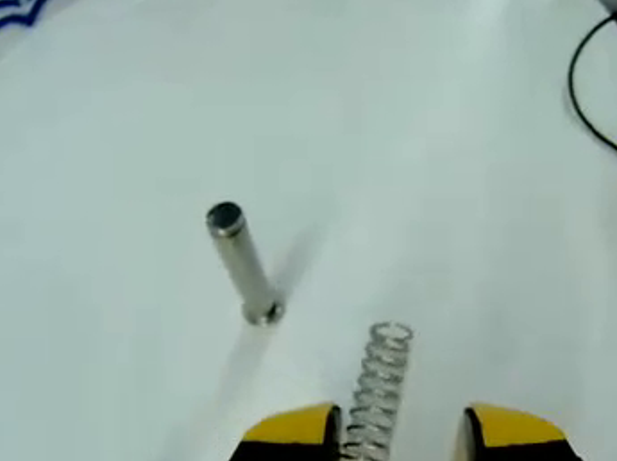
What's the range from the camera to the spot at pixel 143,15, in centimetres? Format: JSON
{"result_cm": 44.6}
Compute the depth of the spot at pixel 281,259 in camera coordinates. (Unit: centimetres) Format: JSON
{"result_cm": 16.6}
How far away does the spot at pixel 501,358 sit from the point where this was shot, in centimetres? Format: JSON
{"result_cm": 12.6}
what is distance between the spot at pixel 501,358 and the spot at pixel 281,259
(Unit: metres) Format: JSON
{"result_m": 0.100}
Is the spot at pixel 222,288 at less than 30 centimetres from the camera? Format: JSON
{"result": true}
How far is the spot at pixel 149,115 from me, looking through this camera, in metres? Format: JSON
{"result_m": 0.257}
